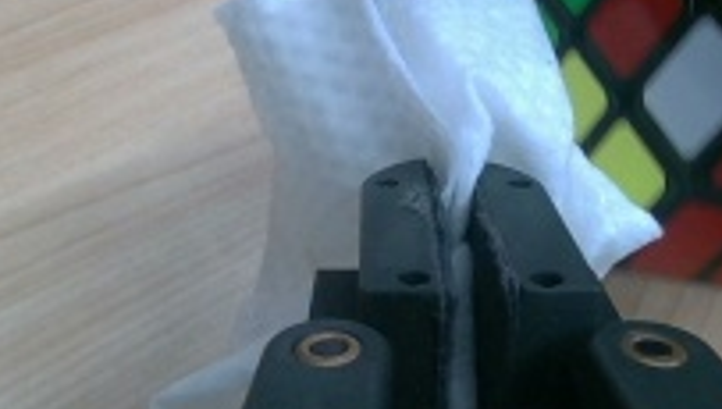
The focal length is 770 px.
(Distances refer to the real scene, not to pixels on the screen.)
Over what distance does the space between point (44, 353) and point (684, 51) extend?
0.12 meters

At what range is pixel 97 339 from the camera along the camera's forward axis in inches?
6.06

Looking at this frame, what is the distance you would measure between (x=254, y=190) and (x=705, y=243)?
0.346 ft

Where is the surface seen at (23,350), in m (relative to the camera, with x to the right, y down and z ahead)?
(-0.065, 0.028, 0.149)

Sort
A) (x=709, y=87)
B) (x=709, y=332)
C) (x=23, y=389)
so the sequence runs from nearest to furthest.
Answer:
1. (x=709, y=87)
2. (x=23, y=389)
3. (x=709, y=332)

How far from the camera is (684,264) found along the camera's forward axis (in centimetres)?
12.0

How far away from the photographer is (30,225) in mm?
166

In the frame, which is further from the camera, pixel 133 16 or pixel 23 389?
pixel 133 16

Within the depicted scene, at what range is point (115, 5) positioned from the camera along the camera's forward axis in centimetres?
21.5

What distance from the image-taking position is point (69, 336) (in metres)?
0.15

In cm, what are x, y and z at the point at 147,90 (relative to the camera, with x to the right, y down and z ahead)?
(-5.4, -2.9, 19.8)

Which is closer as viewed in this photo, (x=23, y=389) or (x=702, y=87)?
(x=702, y=87)

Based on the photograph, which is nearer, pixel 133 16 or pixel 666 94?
pixel 666 94

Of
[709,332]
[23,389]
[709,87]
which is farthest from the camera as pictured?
[709,332]

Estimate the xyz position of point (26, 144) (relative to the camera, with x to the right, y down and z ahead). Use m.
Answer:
(-0.077, -0.014, 0.179)

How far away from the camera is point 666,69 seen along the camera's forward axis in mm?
112

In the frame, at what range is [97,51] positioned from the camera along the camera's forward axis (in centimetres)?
20.2

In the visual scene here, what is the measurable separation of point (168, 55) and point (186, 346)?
0.09 meters

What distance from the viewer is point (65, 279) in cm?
16.0

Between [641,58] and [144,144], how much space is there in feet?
0.39

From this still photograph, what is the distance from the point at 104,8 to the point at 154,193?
6.6cm

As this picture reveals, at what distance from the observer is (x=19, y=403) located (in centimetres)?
14.3

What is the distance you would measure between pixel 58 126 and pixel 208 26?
0.180ft
